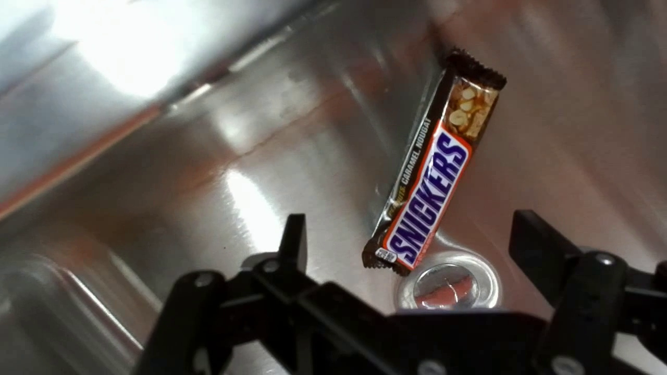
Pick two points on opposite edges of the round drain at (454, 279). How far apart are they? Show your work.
True size ~ 6.3 cm
Edges: (402, 279), (499, 279)
Size in the image = 499 - 402 = 97 px
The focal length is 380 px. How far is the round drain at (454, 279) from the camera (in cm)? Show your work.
Depth = focal length * true size / size in the image = 380 * 6.3 / 97 = 24.7 cm
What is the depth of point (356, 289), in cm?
25.2
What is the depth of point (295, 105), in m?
0.21
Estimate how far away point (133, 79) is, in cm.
10.0
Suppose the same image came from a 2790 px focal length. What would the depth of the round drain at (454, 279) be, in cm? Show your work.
Depth = focal length * true size / size in the image = 2790 * 6.3 / 97 = 181.2 cm
